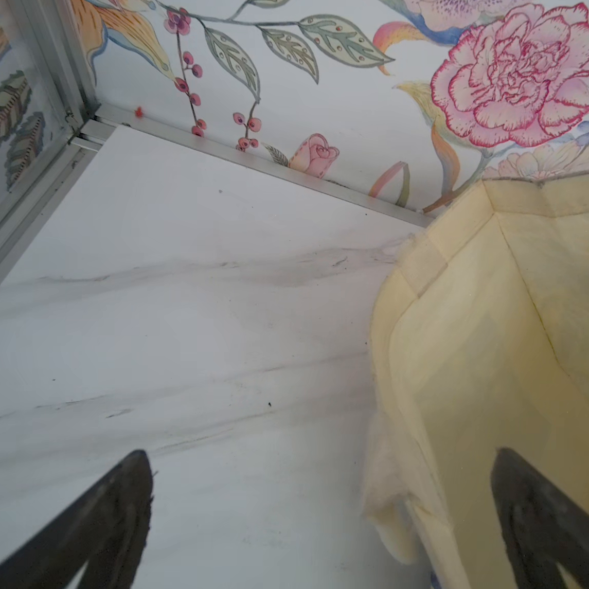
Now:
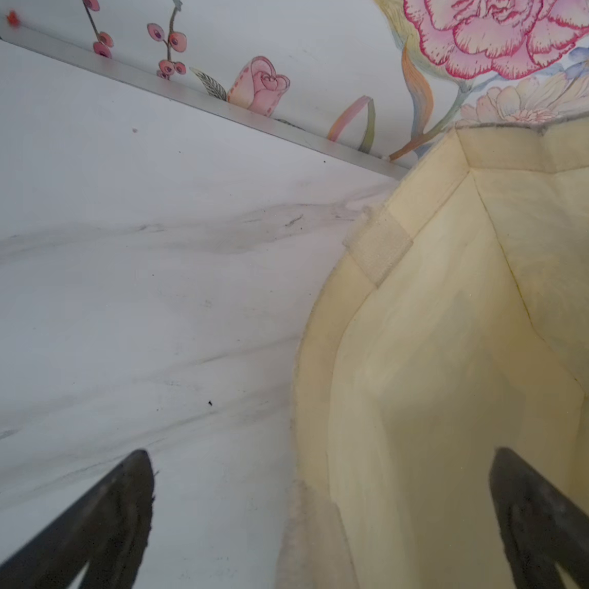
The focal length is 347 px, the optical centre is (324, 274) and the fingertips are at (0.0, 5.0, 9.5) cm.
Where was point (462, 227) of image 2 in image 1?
[489, 258]
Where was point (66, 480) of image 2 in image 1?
[164, 450]
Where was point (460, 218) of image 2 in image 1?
[486, 250]
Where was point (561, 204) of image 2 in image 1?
[564, 244]
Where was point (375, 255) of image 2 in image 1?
[418, 271]
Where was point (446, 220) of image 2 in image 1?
[475, 250]
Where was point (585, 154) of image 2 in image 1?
[574, 204]
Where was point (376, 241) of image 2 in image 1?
[419, 260]
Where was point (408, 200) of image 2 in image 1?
[444, 231]
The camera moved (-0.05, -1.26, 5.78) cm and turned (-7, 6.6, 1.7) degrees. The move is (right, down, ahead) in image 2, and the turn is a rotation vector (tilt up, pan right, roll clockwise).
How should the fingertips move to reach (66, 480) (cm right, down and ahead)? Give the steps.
Same point in image 1: (164, 450)
Lens distortion: small
With the camera's turn undone = (164, 450) rotated by (7, -6.6, -1.7) degrees = (128, 413)
Parallax in y = 413 - 480 = -67 px
Pixels from centre = 413 - 274 = 139 px
Depth = (focal length · move down - pixels from centre · move ahead) / parallax = (347 · (-1.26) - 139 · 5.78) / (-67) = (-437.22 - 803.42) / (-67) = -1240.64 / (-67) = 18.5 cm
Right of the camera ≈ -13.8 cm
Down from the camera ≈ 10.3 cm
Offset = (right, down, depth) - fingertips = (-13.8, 10.3, 18.5) - (0.0, 5.0, 9.5) = (-13.8, 5.3, 9.0) cm
Between the fingers? no
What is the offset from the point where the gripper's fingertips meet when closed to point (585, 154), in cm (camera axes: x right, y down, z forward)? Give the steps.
Same point in image 1: (574, 204)
Lens distortion: small
With the camera's turn undone = (574, 204) rotated by (7, -6.6, -1.7) degrees = (522, 159)
Parallax in x = 522 - 585 = -63 px
Pixels from centre = 522 - 324 = 198 px
Depth = (focal length · move right - pixels from centre · move ahead) / parallax = (347 · (-0.05) - 198 · 5.78) / (-63) = (-17.35 - 1144.44) / (-63) = -1161.79 / (-63) = 18.4 cm
Right of the camera ≈ 13.9 cm
Down from the camera ≈ -6.0 cm
Offset = (right, down, depth) - fingertips = (13.9, -6.0, 18.4) - (0.0, 5.0, 9.5) = (13.9, -11.0, 8.9) cm
Between the fingers? no
